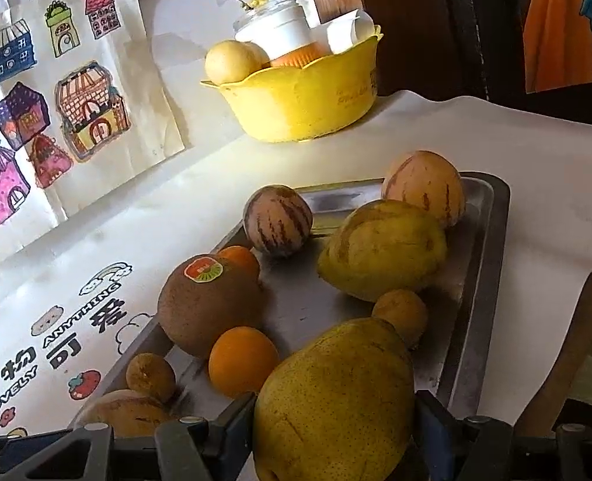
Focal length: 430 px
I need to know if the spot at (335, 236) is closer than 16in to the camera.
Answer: Yep.
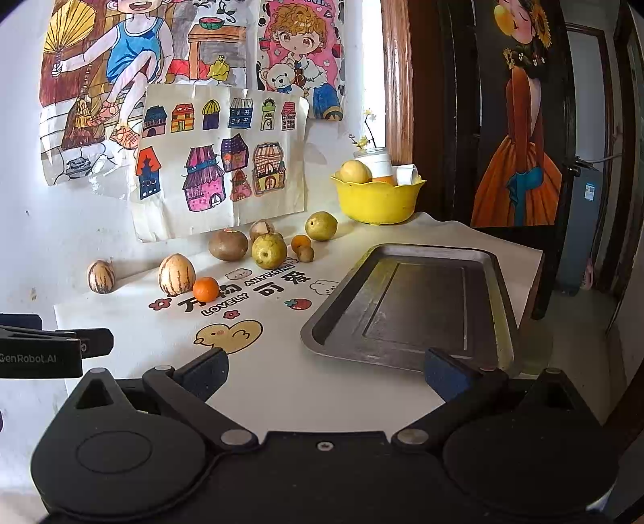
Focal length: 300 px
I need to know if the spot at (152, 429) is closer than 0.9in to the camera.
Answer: Nope.
